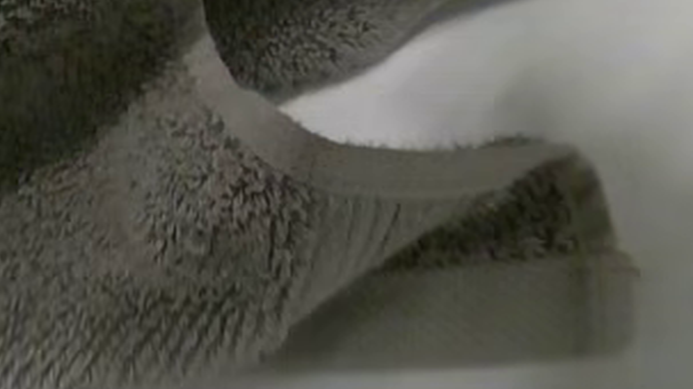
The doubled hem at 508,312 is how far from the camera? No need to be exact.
The depth is 19 cm.

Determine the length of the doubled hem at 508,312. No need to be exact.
I'd guess 7 cm.

